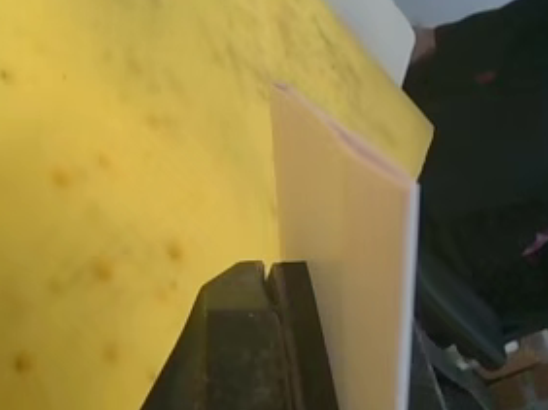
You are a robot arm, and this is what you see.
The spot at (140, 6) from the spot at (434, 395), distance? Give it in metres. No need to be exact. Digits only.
0.19
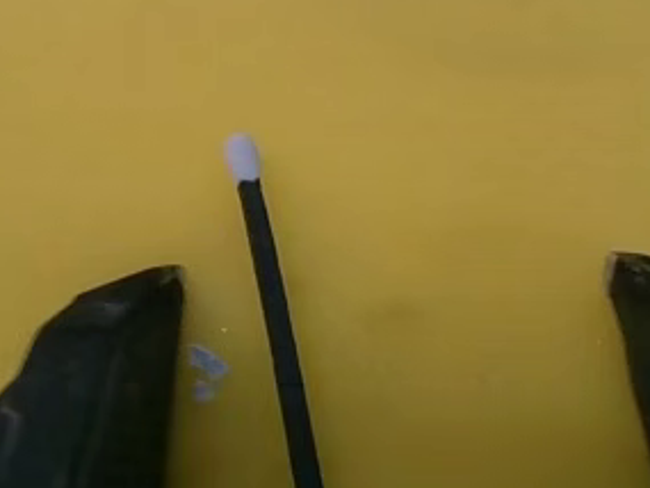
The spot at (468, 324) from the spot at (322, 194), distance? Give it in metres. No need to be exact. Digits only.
0.02
